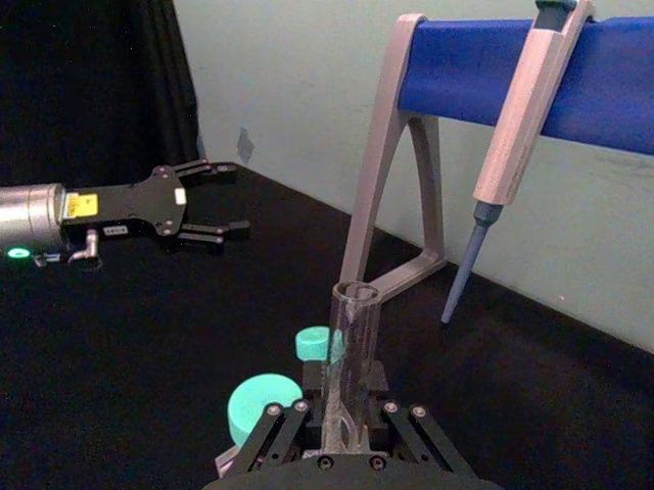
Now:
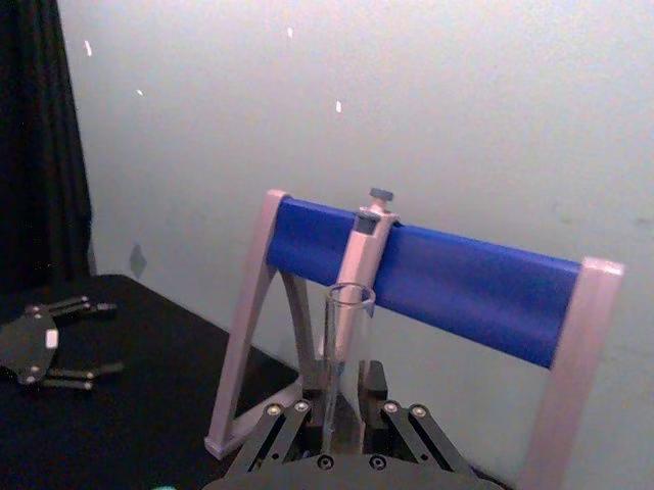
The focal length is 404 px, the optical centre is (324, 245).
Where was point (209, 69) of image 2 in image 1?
out of view
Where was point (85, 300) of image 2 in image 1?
[207, 164]
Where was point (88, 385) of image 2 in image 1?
[219, 239]
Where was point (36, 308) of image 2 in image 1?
[162, 169]
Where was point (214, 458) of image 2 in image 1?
hidden
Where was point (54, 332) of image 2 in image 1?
[182, 191]
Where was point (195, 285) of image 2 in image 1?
[305, 164]
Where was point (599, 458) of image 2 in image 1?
out of view
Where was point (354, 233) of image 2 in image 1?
[533, 31]
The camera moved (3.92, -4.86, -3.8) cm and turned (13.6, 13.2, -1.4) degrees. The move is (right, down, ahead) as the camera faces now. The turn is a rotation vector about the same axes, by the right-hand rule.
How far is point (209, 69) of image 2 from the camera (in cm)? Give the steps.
In image 1: out of view, so can't triangulate
Depth ≈ 58.1 cm
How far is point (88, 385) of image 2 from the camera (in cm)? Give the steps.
In image 1: (219, 239)
Lens distortion: small
Corrected for the turn = (219, 239) rotated by (-13.6, -13.2, 1.4) degrees = (105, 337)
Parallax in y = 337 - 385 = -48 px
Pixels from centre = 337 - 245 = 92 px
Depth = (focal length * move down - pixels from centre * move ahead) / parallax = (404 * (-4.86) - 92 * (-3.8)) / (-48) = (-1963.44 - (-349.6)) / (-48) = -1613.84 / (-48) = 33.6 cm
